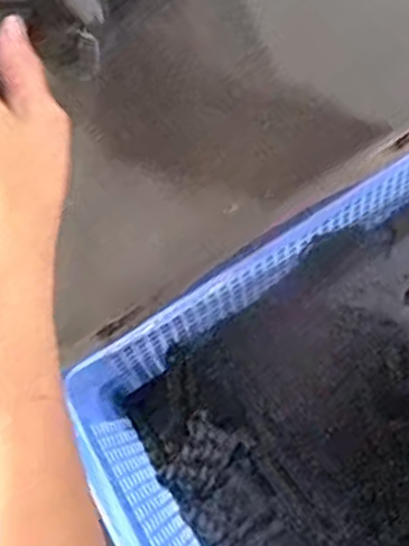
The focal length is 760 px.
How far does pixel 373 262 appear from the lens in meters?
0.477

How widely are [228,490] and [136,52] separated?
10.00 inches

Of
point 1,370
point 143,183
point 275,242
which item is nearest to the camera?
point 1,370

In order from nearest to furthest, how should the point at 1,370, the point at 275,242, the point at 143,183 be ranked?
the point at 1,370 → the point at 143,183 → the point at 275,242

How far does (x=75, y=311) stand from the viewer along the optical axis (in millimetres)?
373

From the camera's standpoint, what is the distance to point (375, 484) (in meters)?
0.461

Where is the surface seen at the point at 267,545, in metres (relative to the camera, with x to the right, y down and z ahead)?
(0.035, 0.150, 0.458)

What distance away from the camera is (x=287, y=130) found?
0.384 meters

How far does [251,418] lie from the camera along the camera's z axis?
46.3cm

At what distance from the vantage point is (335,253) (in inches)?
18.77

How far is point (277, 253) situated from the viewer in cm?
43.6

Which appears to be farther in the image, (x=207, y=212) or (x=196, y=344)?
(x=196, y=344)

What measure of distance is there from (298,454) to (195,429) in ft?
0.199

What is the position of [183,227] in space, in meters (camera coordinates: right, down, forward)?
(-0.010, -0.023, 0.374)

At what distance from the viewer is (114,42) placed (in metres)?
0.380

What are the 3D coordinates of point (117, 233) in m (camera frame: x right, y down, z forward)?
(-0.043, -0.019, 0.373)

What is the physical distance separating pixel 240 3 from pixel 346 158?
0.097m

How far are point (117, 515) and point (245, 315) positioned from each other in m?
0.137

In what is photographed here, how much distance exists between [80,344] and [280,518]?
0.548 ft

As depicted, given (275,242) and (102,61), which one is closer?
(102,61)

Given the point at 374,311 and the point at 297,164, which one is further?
the point at 374,311

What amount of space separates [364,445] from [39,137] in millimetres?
274

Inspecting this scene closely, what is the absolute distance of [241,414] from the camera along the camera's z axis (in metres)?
0.463
